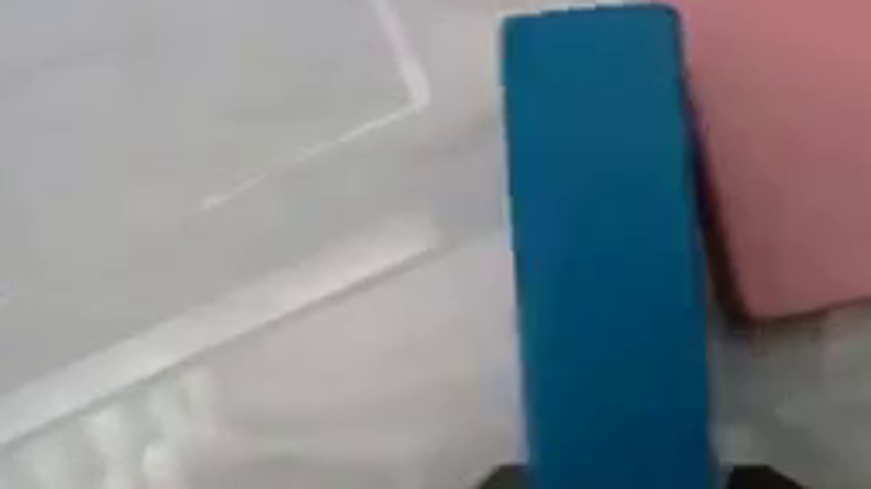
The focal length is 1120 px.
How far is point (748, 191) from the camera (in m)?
0.099
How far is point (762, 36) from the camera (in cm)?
9.8
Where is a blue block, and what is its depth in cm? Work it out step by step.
Location: (611, 280)
Opposite edges: (528, 422), (706, 408)
Apparent size = √((706 - 528)² + (422 - 408)²) = 179 px
Real size ≈ 1.3 cm
Distance from the camera = focal length × real size / apparent size = 1120 × 1.3 / 179 = 8.1 cm
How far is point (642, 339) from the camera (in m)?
0.080
